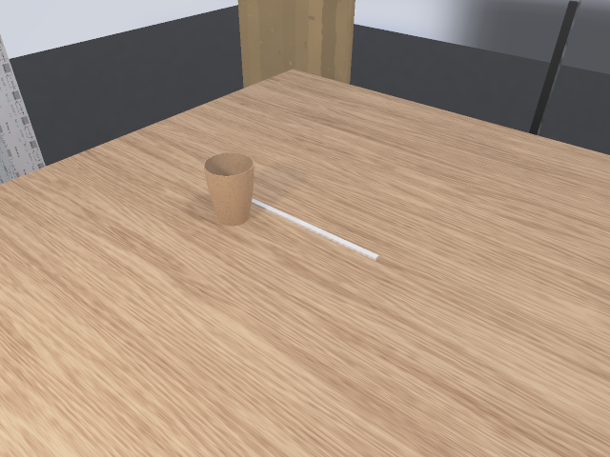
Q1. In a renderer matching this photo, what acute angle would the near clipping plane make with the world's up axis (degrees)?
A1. 36

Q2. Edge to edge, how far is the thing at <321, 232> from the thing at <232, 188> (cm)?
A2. 2

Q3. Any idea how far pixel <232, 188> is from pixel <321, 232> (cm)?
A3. 16

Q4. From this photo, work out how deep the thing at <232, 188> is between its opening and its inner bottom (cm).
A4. 10

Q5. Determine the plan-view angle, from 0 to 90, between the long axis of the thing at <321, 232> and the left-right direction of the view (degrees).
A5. 37

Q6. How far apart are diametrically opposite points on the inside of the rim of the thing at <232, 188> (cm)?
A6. 8

